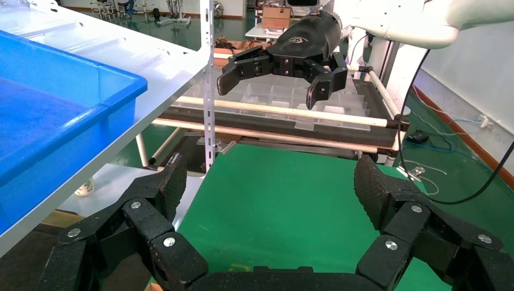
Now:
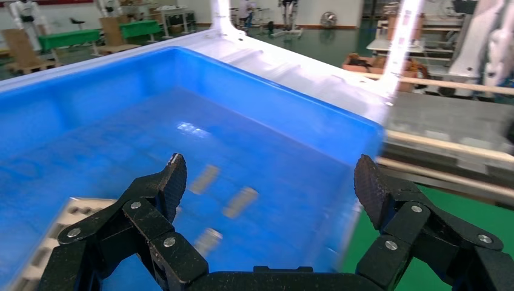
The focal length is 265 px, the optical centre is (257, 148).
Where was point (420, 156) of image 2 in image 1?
[267, 123]
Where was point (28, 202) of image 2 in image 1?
out of view
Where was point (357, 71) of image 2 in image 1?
[223, 54]
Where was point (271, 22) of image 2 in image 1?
[156, 9]
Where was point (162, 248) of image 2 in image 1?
on the gripper
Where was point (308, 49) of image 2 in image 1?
[196, 38]
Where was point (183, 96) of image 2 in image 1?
out of view
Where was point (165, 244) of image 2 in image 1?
on the gripper
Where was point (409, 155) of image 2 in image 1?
[258, 123]
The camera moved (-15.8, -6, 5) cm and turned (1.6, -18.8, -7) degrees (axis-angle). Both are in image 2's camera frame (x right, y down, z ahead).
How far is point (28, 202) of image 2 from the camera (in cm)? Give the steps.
Match in image 1: out of view, so can't triangulate
Depth ≈ 27.4 cm
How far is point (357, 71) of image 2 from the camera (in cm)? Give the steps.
Match in image 1: (223, 54)
Lens distortion: small
Corrected for the turn = (223, 54) rotated by (-1.6, 18.8, 7) degrees = (322, 63)
Disparity in x = 322 − 357 = -35 px
Pixels from centre = 322 − 257 = 65 px
Depth = (focal length × move right − pixels from centre × move ahead) ÷ disparity = (265 × (-15.8) − 65 × 5) ÷ (-35) = (-4187 − 325) ÷ (-35) = -4512 ÷ (-35) = 128.9 cm
